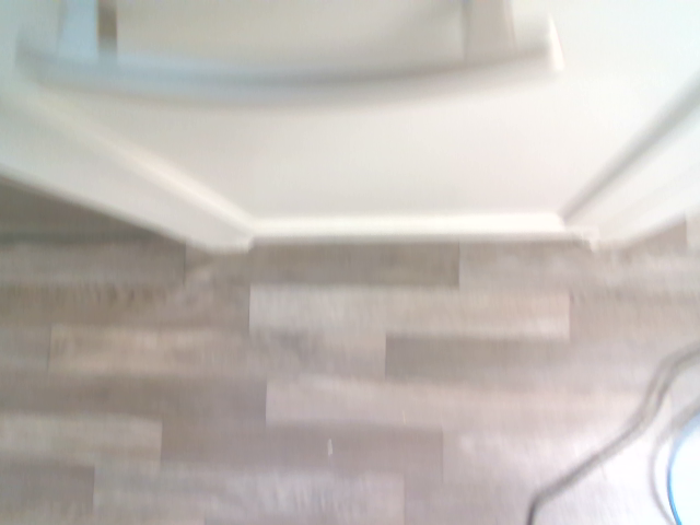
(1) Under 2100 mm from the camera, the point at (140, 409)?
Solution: yep
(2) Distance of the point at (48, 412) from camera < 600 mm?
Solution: nope
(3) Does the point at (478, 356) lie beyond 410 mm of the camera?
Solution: yep
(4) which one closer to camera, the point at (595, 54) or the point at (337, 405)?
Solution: point at (595, 54)
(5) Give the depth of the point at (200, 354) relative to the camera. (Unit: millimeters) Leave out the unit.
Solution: 959
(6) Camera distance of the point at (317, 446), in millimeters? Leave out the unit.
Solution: 929
